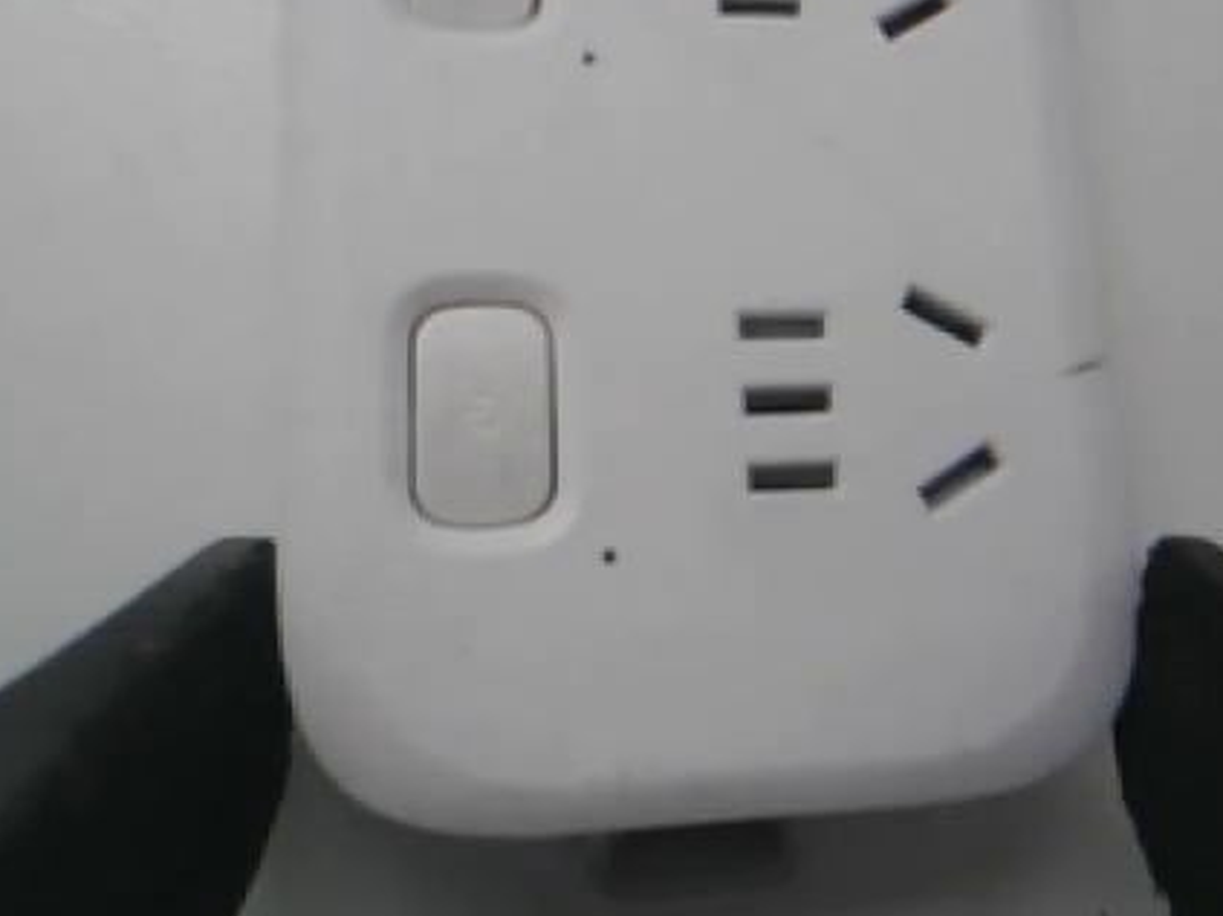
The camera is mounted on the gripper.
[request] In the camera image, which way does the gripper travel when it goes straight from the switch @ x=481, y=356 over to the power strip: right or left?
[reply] right
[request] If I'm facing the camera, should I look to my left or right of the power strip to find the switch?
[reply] right
